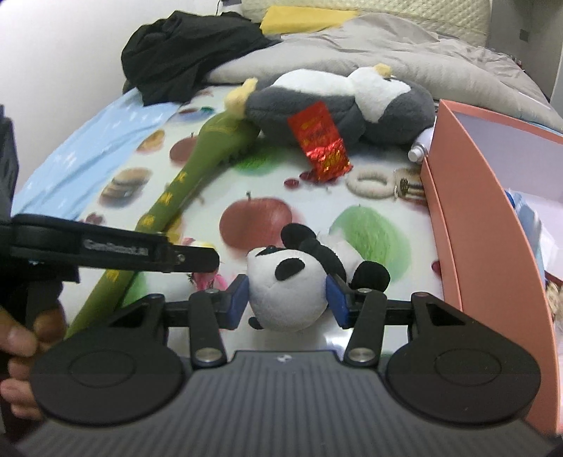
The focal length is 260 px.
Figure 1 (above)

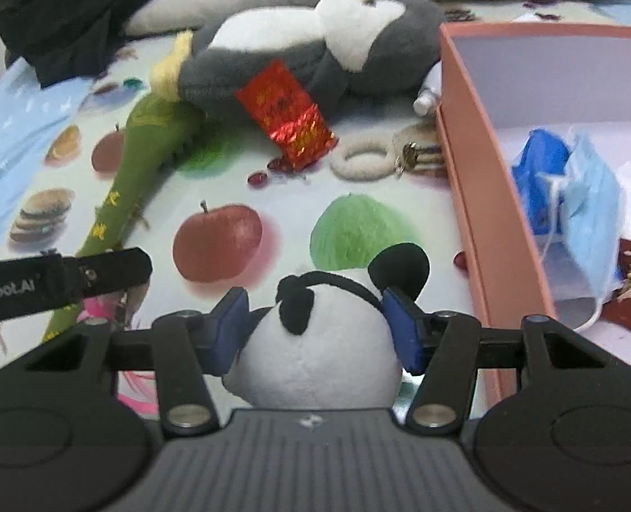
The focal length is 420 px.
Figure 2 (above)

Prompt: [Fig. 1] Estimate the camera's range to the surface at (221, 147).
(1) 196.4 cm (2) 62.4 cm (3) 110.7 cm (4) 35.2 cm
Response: 4

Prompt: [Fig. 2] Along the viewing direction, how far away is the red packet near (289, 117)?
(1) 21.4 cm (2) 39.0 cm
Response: 2

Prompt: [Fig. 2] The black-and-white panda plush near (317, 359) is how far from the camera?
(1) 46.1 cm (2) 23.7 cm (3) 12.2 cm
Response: 3

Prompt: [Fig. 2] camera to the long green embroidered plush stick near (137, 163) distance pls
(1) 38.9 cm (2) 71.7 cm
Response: 1

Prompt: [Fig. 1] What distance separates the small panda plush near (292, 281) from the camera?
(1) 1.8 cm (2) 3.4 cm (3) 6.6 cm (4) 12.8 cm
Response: 4

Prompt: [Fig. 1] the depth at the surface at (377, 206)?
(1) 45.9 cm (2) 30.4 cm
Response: 2

